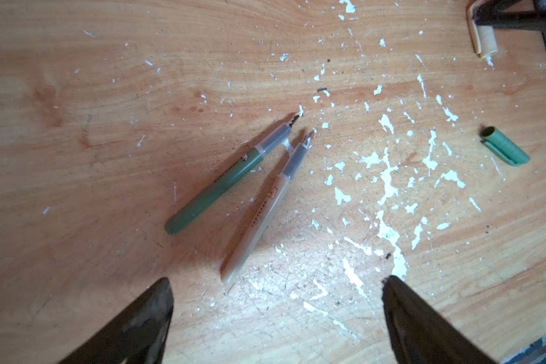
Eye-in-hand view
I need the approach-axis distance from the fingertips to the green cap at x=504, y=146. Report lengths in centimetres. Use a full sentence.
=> Depth-wise, along the approach, the green cap at x=504, y=146 lies in front of the fingers by 14.2 cm.
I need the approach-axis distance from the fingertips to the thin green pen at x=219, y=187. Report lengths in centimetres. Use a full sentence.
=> Depth-wise, along the approach, the thin green pen at x=219, y=187 lies in front of the fingers by 6.8 cm.
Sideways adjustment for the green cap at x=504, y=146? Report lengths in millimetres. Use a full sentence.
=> In the left-right direction, the green cap at x=504, y=146 is displaced from the claw by 241 mm right.
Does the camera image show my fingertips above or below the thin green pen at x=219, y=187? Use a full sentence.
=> In the camera image, the fingertips are below the thin green pen at x=219, y=187.
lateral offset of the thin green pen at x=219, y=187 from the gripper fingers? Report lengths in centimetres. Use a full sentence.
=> The left/right displacement of the thin green pen at x=219, y=187 relative to the tool tip is 3.8 cm left.
